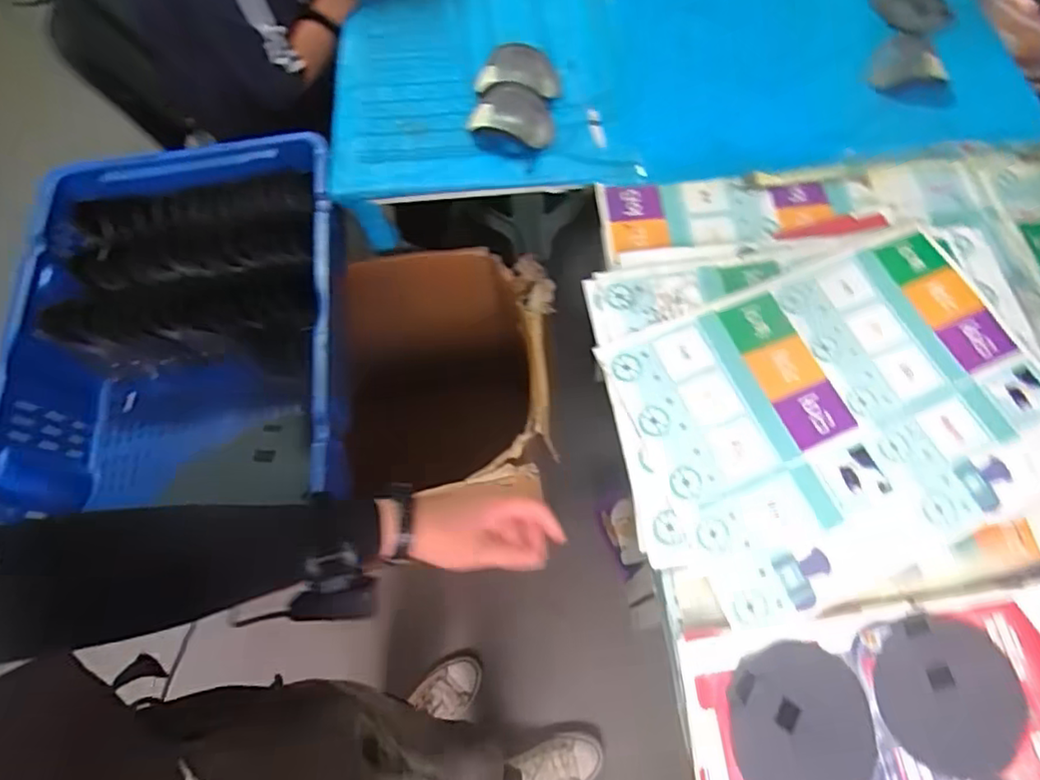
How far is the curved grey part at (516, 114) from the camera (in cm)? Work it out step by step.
Opposite edges: (466, 124), (554, 124)
True span: about 14.9 cm
Apparent span = 554 - 466 = 88 px
Focal length: about 610 px
Depth = focal length * true span / apparent span = 610 * 14.9 / 88 = 103.3 cm
